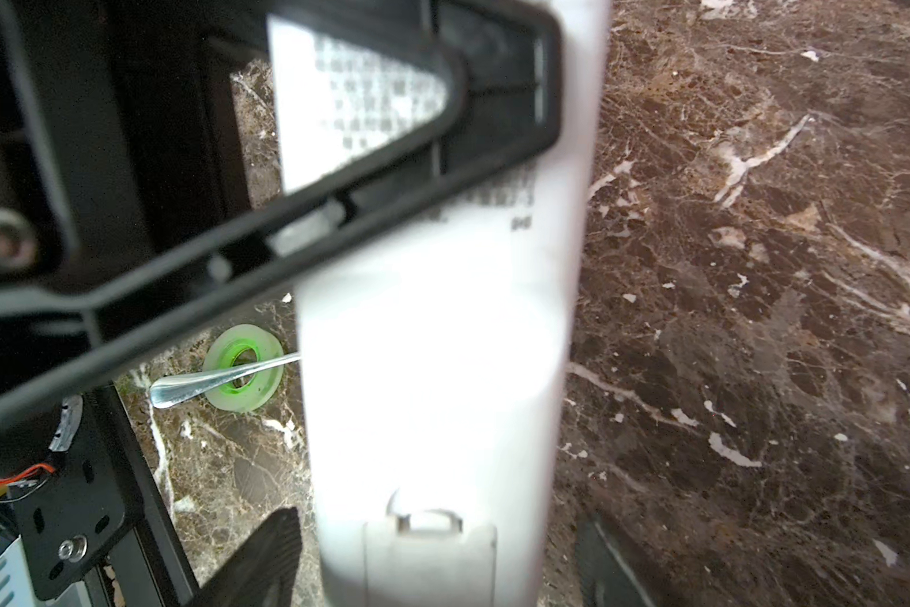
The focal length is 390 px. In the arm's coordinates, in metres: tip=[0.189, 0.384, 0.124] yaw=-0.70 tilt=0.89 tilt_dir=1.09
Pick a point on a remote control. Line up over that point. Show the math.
Remote control: at (442, 399)
Spot straight below the gripper: (430, 530)
Gap right in the picture ≈ 0.013 m
Gap up in the picture ≈ 0.022 m
Picture right, in the arm's axes = (cos(yaw), sin(yaw)) = (cos(-0.70), sin(-0.70)) = (0.765, -0.644)
Picture up, in the arm's axes = (-sin(yaw), cos(yaw)) = (0.644, 0.765)
Move = gap right × picture right + gap up × picture up = 0.013 × (0.765, -0.644) + 0.022 × (0.644, 0.765) = (0.024, 0.008) m
Target = tip + move = (0.189, 0.384) + (0.024, 0.008) = (0.213, 0.392) m
Distance to move = √(0.024² + 0.008²) = 0.025 m
Lined up before the move (within 0.02 m)? 0.025 ≥ 0.02, so no
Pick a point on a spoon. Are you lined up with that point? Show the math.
Spoon: at (208, 383)
Spot straight below the gripper: (430, 530)
Gap right in the picture ≈ -0.164 m
Gap up in the picture ≈ 0.063 m
Picture right, in the arm's axes = (cos(yaw), sin(yaw)) = (cos(-0.70), sin(-0.70)) = (0.765, -0.644)
Picture up, in the arm's axes = (-sin(yaw), cos(yaw)) = (0.644, 0.765)
Move = gap right × picture right + gap up × picture up = -0.164 × (0.765, -0.644) + 0.063 × (0.644, 0.765) = (-0.085, 0.154) m
Target = tip + move = (0.189, 0.384) + (-0.085, 0.154) = (0.104, 0.538) m
Distance to move = √((-0.085)² + 0.154²) = 0.176 m
Lined up (within 0.02 m)? 0.176 ≥ 0.02, so no
